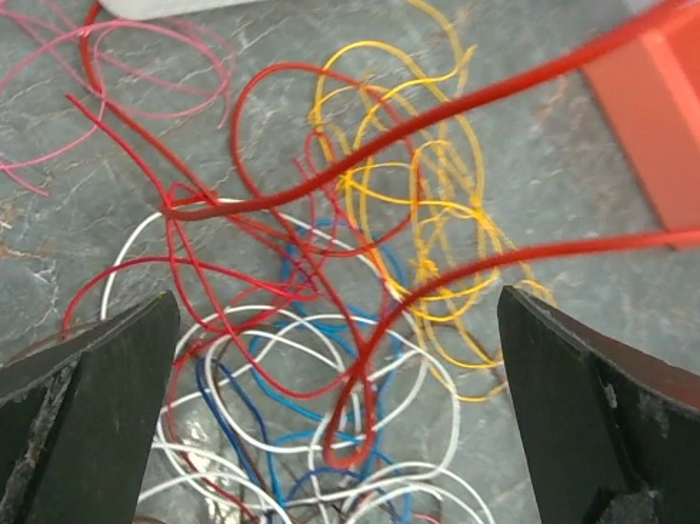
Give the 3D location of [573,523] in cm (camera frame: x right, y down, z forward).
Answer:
(4.1, 4.8, 10.5)

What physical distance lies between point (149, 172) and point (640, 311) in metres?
0.382

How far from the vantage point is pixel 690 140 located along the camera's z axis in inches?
17.64

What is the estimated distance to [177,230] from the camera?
0.265 metres

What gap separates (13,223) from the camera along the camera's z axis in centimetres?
23.0

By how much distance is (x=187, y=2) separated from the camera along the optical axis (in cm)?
27.0

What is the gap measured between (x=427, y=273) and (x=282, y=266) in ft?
0.312

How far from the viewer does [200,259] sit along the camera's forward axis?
0.268 metres

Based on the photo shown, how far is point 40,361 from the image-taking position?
0.096 meters

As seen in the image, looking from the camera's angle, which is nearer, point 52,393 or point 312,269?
point 52,393

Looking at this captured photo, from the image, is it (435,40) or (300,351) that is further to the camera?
(435,40)

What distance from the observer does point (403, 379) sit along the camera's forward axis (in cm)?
31.0

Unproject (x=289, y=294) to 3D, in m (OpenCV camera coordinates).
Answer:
(-0.030, 0.016, 0.277)

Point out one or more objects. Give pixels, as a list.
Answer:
- orange tray [686, 106]
- taut red cable [479, 92]

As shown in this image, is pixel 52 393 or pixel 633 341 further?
pixel 633 341

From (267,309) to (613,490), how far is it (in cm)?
20.5

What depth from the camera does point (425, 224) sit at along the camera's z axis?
1.140 ft

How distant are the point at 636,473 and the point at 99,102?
0.263 m
